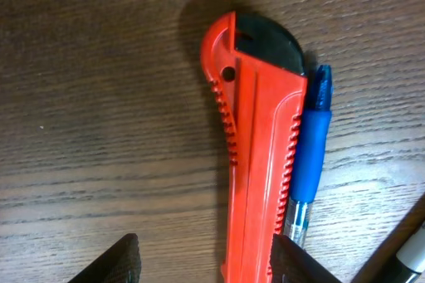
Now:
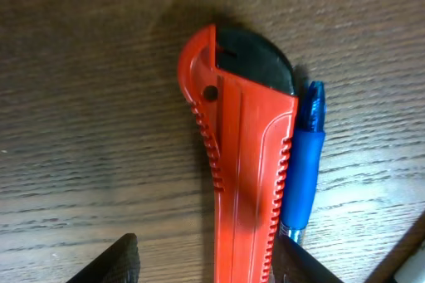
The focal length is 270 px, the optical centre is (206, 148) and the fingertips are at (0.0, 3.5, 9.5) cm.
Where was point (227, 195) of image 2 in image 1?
[240, 168]
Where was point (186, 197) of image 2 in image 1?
[203, 173]
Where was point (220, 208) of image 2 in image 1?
[234, 181]
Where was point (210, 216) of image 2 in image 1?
[225, 191]
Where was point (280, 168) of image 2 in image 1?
[290, 144]
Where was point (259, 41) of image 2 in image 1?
[273, 26]
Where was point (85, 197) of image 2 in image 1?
[111, 171]
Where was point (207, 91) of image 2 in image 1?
[225, 73]
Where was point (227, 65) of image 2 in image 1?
[245, 48]
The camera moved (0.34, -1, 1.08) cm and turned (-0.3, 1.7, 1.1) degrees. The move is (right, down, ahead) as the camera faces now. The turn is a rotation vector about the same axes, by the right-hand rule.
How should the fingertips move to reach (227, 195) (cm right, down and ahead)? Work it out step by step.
Match in image 1: (240, 168)
Lens distortion: small
Corrected for the turn = (240, 168) rotated by (0.3, -1.7, -1.1) degrees = (232, 166)
Shift in y = 166 - 195 = -29 px
Pixels from centre = 166 - 148 = 18 px
Depth = (focal length * move down - pixels from centre * move ahead) / shift = (270 * (-1) - 18 * 1.08) / (-29) = (-270 - 19.44) / (-29) = -289.44 / (-29) = 10.0 cm
Right of the camera = (x - centre x) * depth / focal length = (227 - 206) * 10.0 / 270 = 0.8 cm
Down from the camera = (y - centre y) * depth / focal length = (195 - 148) * 10.0 / 270 = 1.7 cm
From the fingertips = (right, down, depth) - fingertips = (0.8, 1.7, 10.0) - (0.0, 3.5, 9.5) = (0.8, -1.8, 0.5) cm
Between the fingers? maybe
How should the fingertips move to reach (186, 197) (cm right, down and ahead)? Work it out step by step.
Match in image 1: (203, 173)
Lens distortion: small
Corrected for the turn = (203, 173) rotated by (0.3, -1.7, -1.1) degrees = (195, 172)
Shift in y = 172 - 197 = -25 px
Pixels from centre = 172 - 148 = 24 px
Depth = (focal length * move down - pixels from centre * move ahead) / shift = (270 * (-1) - 24 * 1.08) / (-25) = (-270 - 25.92) / (-25) = -295.92 / (-25) = 11.8 cm
Right of the camera = (x - centre x) * depth / focal length = (186 - 206) * 11.8 / 270 = -0.9 cm
Down from the camera = (y - centre y) * depth / focal length = (197 - 148) * 11.8 / 270 = 2.1 cm
From the fingertips = (right, down, depth) - fingertips = (-0.9, 2.1, 11.8) - (0.0, 3.5, 9.5) = (-0.9, -1.4, 2.3) cm
Between the fingers? no
